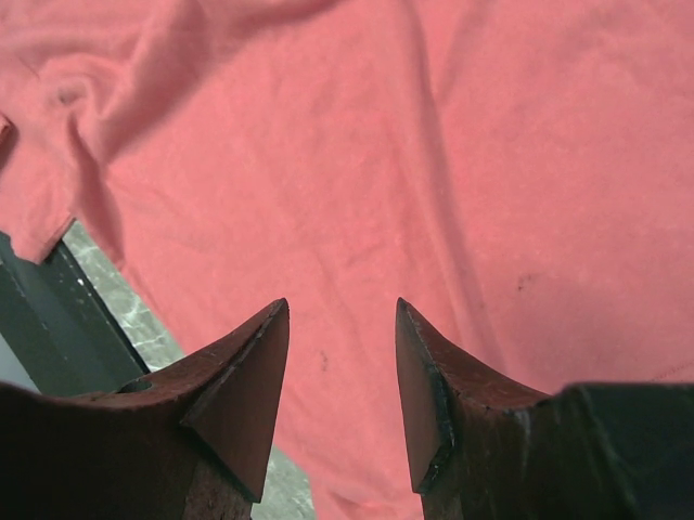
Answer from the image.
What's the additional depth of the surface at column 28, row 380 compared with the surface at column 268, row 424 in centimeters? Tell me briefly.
The gap is 27.4 cm.

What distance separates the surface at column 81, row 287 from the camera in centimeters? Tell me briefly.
Looks like 35.6 cm.

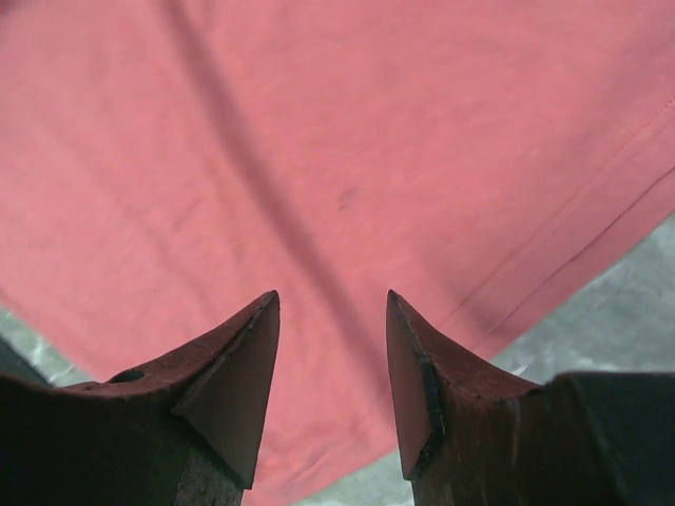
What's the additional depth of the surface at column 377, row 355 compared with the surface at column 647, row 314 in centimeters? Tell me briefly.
The gap is 4.5 cm.

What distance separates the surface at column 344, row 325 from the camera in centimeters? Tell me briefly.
Looks like 24.4 cm.

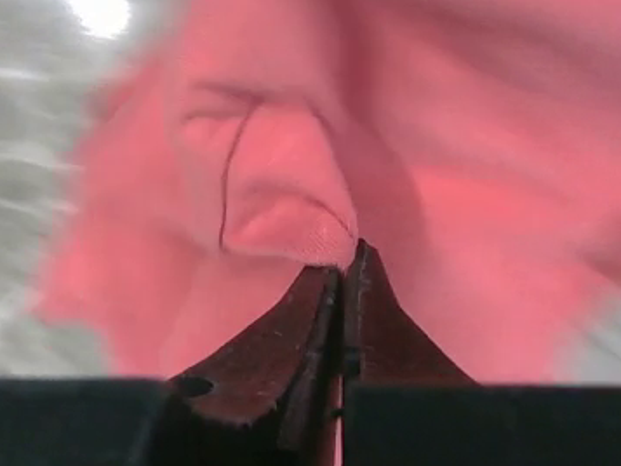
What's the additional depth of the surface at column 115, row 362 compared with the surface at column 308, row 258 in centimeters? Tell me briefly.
The gap is 9.7 cm.

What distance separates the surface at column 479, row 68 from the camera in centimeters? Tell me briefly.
Looks like 20.2 cm.

